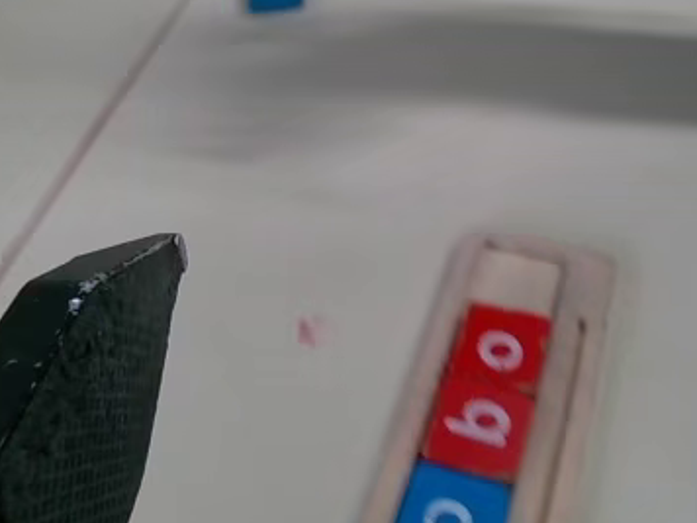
### Give me the range from the camera to the wooden tray seen at <551, 486>. [meters] Return JSON.
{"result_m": 0.238}

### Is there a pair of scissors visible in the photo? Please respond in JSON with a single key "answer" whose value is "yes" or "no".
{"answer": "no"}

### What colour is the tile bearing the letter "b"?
Red

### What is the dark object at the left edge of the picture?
A gripper finger

### does the surface at <611, 455> exceed 0.5 m in distance from the camera
Return JSON.
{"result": false}

### which one closer to camera, the surface at <94, 91> or the surface at <412, 245>? Return JSON.
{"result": "surface at <412, 245>"}

